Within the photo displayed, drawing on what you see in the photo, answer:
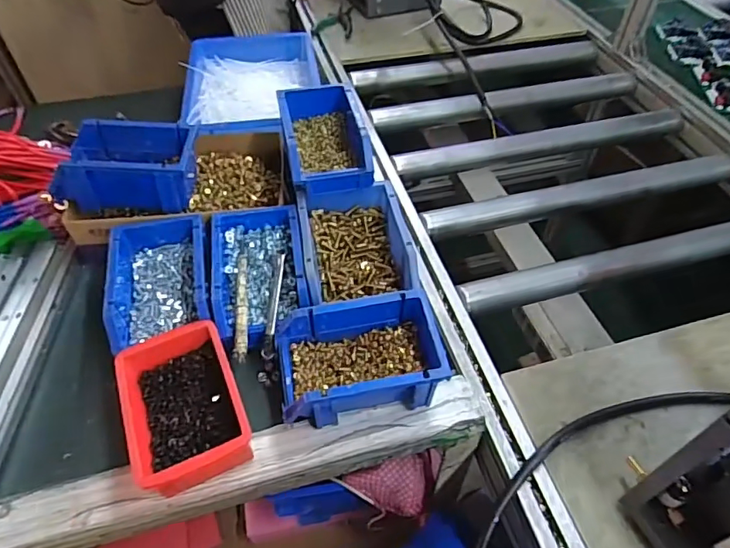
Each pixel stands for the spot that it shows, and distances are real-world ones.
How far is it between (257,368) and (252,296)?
8.4cm

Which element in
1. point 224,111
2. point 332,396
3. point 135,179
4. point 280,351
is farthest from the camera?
point 224,111

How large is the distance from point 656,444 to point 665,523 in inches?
3.40

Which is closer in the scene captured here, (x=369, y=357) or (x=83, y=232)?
(x=369, y=357)

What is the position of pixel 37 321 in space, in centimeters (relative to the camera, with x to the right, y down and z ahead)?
(-36.5, 5.3, 57.0)

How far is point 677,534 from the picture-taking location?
439mm

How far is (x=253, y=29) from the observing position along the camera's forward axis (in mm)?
1172

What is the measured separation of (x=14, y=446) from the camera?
1.593ft

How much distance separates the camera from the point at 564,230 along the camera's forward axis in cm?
151.7

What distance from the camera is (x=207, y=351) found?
0.527 meters

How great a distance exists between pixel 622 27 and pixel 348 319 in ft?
3.161

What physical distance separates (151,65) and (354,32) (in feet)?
2.719

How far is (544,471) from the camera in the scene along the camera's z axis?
0.494 meters

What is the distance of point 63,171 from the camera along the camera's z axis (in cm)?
58.5

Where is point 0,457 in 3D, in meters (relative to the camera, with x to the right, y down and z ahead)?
(-0.338, 0.170, 0.475)

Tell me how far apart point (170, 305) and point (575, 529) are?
0.477 meters

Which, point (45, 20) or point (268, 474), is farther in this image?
point (45, 20)

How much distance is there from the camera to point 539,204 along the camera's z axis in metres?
0.788

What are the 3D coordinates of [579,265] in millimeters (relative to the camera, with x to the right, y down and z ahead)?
(299, -11, 684)

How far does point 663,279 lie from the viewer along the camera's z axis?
5.205ft

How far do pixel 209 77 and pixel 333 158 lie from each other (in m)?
0.364

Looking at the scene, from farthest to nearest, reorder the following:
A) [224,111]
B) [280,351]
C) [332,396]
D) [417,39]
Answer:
[417,39]
[224,111]
[280,351]
[332,396]
